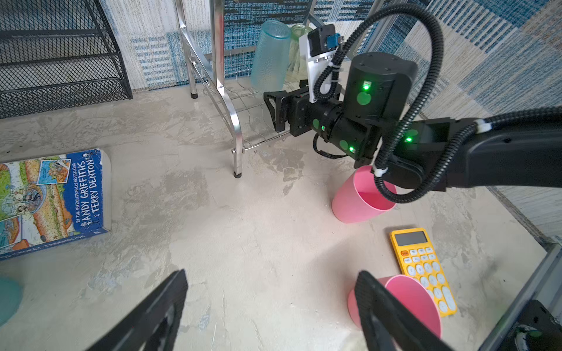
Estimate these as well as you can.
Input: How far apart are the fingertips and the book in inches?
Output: 15.2
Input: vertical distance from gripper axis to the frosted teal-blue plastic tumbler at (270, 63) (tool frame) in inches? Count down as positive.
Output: -3.5
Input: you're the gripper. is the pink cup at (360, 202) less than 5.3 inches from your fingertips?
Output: No
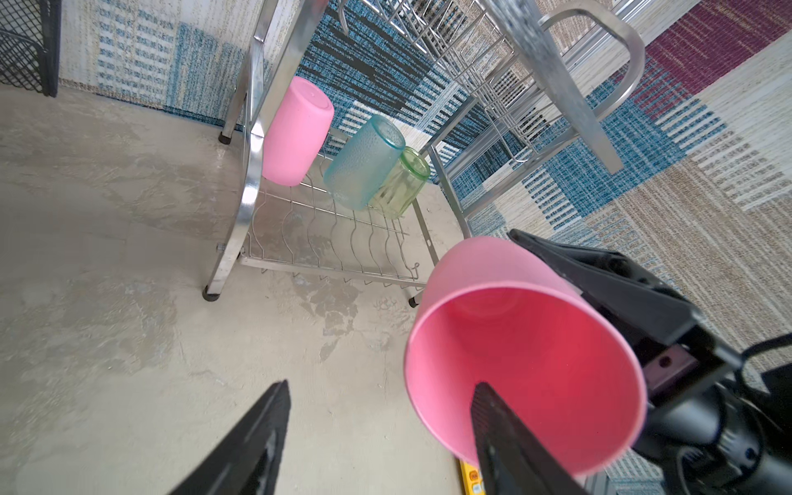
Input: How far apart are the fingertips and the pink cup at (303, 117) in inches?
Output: 11.2
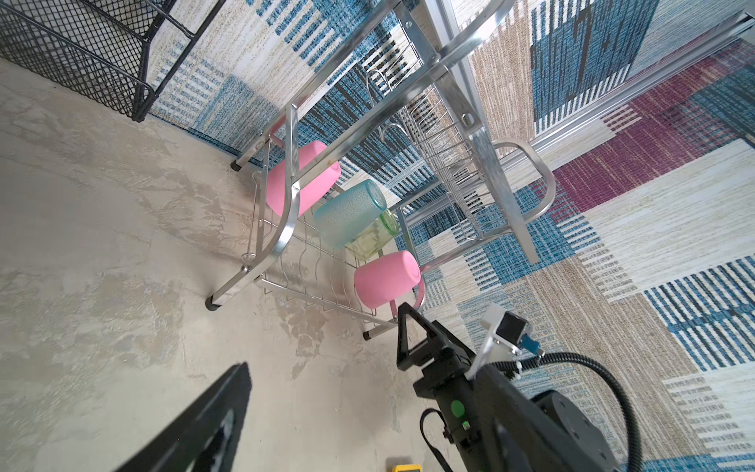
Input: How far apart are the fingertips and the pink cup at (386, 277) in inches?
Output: 14.3
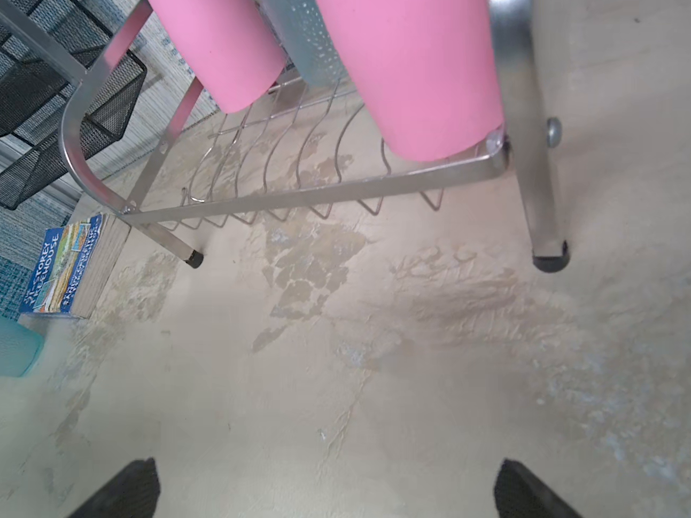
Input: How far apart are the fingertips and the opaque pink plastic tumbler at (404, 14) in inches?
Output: 5.9
